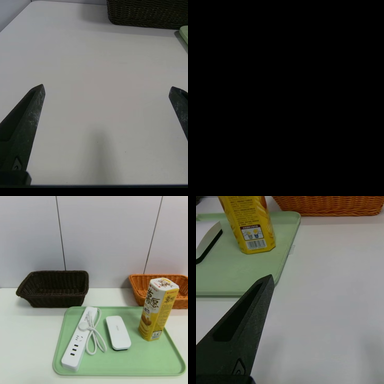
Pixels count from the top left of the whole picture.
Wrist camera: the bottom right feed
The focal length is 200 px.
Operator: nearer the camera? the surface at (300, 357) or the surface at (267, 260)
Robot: the surface at (300, 357)
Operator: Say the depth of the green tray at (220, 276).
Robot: approximately 328 mm
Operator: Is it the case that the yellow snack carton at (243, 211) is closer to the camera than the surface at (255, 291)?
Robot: no
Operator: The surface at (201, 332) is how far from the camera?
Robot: approximately 251 mm
